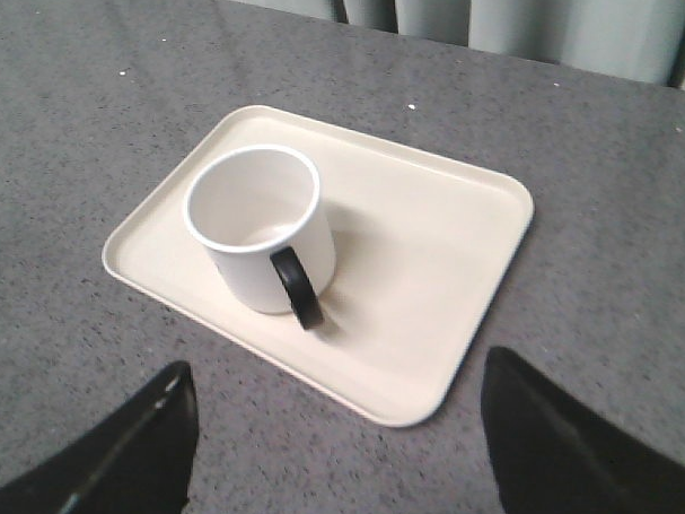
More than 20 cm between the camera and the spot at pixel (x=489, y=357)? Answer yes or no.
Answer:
No.
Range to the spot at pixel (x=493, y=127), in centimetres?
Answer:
49.5
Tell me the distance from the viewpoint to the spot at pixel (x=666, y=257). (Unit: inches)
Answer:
15.4
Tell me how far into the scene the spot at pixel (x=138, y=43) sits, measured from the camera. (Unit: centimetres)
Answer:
67.9
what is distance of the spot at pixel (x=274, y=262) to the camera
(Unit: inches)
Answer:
13.5
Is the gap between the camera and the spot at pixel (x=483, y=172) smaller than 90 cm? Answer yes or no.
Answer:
Yes.
